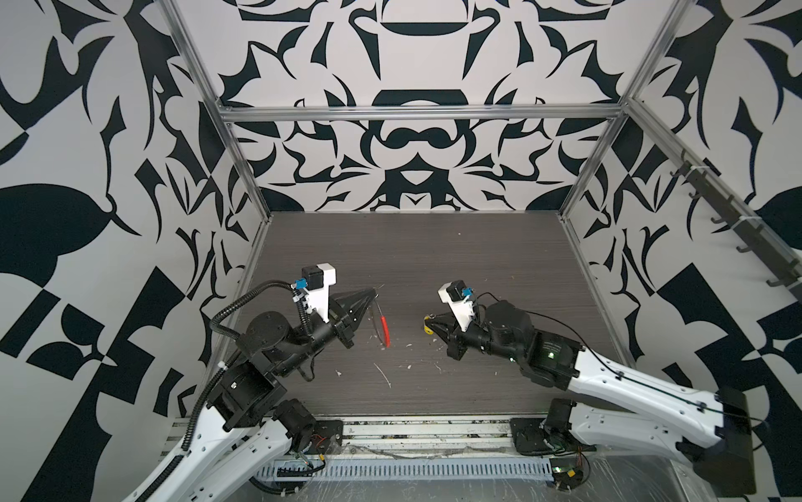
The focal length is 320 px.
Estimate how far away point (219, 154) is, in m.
1.001
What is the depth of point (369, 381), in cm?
84.9
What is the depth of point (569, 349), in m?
0.523
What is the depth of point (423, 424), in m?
0.782
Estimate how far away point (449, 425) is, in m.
0.775
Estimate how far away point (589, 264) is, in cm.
113.6
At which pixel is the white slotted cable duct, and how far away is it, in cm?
(524, 468), 71.6 cm
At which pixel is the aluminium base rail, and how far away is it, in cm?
(367, 438), 76.3 cm
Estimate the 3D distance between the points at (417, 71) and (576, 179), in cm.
69.6
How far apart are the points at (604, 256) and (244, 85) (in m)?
1.214
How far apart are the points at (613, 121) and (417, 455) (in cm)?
107.8
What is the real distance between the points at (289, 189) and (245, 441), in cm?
84.2
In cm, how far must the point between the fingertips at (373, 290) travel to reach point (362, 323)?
6.4
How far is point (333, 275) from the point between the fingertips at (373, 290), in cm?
10.6
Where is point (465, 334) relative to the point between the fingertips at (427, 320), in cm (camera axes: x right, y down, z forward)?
6.7, 0.6, -8.6
